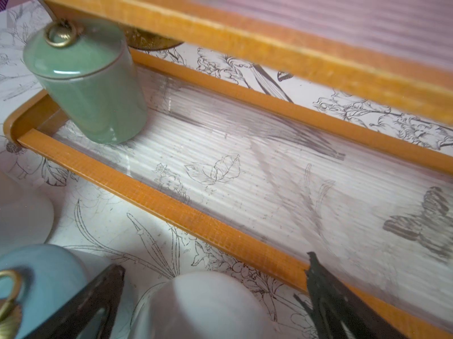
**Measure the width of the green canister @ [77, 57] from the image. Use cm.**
7.7 centimetres

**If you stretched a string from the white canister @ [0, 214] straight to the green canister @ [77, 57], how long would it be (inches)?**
4.9 inches

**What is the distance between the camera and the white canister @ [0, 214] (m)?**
0.138 metres

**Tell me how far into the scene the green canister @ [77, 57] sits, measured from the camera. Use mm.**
151 millimetres

